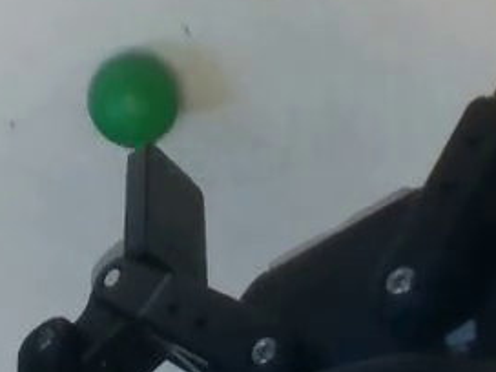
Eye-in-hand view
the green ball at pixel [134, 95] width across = 1.8 inches
